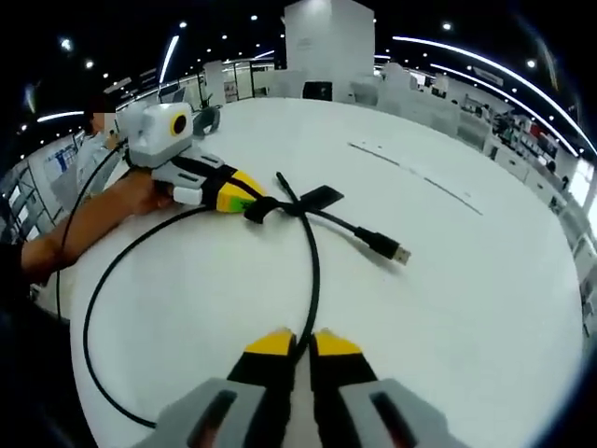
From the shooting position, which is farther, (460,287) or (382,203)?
(382,203)

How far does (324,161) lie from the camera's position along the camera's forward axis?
32.0cm

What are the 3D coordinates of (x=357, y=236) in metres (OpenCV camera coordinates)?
(0.054, -0.001, 0.179)

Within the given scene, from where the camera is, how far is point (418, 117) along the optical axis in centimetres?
167.9

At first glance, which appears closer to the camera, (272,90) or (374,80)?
(272,90)

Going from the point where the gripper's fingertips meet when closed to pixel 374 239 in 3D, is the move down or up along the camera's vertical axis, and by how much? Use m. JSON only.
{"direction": "up", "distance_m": 0.054}

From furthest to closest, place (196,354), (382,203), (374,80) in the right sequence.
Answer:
(374,80)
(382,203)
(196,354)

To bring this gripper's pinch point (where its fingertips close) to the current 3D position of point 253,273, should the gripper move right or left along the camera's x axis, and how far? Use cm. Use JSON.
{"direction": "left", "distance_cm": 5.1}

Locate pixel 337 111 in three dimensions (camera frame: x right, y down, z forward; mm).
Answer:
(166, -564, 737)

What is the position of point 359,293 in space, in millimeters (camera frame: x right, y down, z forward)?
(47, 44, 147)

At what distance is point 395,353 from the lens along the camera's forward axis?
4.29 inches

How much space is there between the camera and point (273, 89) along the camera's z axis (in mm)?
1466

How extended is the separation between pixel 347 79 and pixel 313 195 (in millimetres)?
3243

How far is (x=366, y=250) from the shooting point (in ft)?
0.580

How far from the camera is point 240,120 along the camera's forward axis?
66.4 centimetres

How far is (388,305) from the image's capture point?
0.137 m

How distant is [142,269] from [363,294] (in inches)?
8.90

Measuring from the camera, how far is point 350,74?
7.294 ft

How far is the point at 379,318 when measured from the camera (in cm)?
13.0

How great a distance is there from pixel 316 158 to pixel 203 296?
0.285 meters

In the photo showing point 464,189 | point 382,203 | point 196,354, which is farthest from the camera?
point 464,189

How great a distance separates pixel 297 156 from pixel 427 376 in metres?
0.363

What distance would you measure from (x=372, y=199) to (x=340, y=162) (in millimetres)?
114

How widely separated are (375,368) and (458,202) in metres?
0.283

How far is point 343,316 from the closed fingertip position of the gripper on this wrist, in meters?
0.021

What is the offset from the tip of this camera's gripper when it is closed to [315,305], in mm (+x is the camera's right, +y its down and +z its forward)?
(0, -5, 10)

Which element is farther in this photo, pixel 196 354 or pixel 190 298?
pixel 190 298
